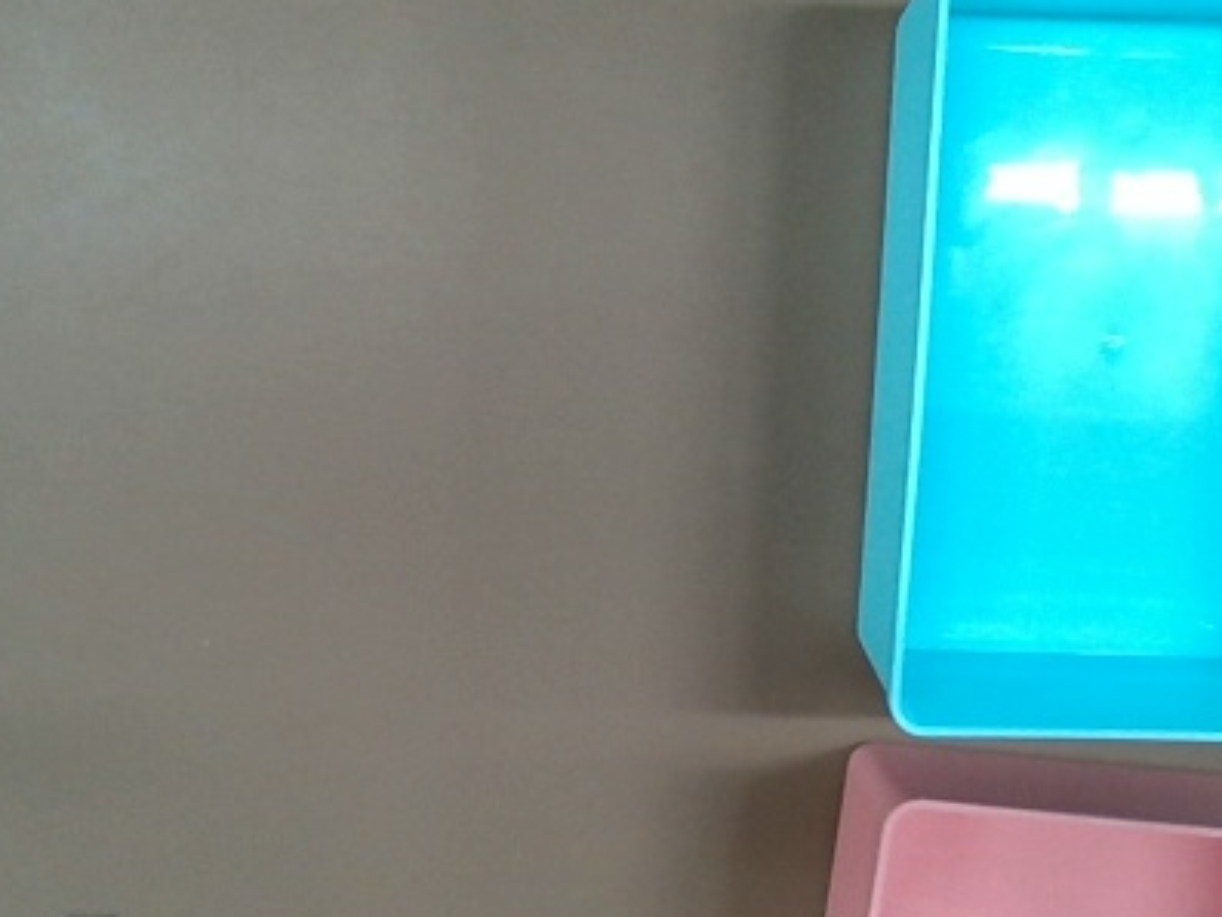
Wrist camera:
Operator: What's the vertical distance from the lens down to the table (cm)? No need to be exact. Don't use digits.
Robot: fifty-six centimetres
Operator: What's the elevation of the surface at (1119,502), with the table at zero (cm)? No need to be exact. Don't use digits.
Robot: zero centimetres
